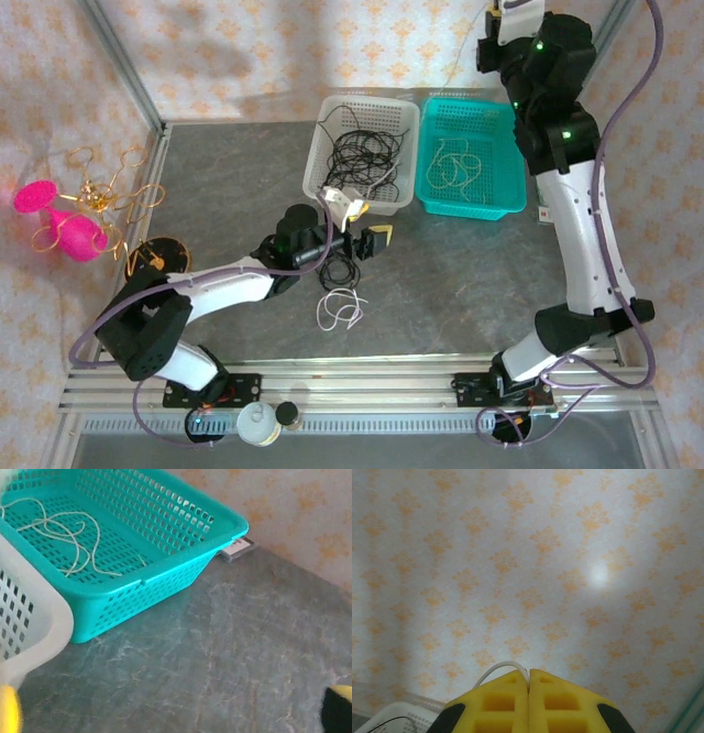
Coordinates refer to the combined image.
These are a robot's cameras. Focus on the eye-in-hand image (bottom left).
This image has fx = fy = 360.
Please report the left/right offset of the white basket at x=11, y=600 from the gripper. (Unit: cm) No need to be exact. left: 12 centimetres
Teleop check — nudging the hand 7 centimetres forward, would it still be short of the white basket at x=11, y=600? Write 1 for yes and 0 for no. 1
